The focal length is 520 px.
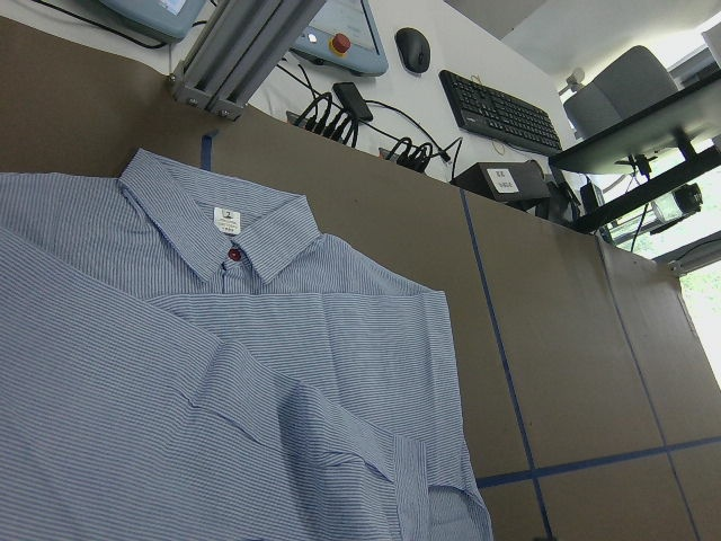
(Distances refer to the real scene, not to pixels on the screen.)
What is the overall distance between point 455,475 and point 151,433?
30.9cm

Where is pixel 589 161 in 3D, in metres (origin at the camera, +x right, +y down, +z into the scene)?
(0.441, -0.216, 1.010)

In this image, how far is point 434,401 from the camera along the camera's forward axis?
55.1 centimetres

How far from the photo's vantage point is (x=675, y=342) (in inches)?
43.46

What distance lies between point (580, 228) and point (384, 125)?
0.554 meters

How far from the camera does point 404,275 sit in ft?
2.020

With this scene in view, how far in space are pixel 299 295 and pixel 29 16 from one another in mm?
421

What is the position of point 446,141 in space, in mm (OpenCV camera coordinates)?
(170, -262, 1038)

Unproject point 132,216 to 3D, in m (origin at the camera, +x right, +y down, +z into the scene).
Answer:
(-0.182, -0.045, 0.416)

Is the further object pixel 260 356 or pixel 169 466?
pixel 260 356

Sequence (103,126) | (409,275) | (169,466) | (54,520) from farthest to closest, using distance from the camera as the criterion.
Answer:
(409,275)
(103,126)
(169,466)
(54,520)

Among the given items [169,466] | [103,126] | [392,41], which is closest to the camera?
[169,466]

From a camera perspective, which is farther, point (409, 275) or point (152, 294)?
point (409, 275)

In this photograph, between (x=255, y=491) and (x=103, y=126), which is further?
(x=103, y=126)

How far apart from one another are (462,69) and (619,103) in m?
1.466

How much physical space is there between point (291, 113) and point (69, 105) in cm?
35.5

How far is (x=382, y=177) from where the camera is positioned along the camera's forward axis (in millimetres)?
665

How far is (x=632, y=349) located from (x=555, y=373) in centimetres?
29.6

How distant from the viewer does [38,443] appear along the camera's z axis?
12.59 inches

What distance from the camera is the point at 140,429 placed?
354 mm

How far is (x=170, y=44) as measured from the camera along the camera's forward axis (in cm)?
66.5

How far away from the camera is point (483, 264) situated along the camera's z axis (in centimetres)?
73.8

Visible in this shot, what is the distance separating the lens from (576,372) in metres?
0.783
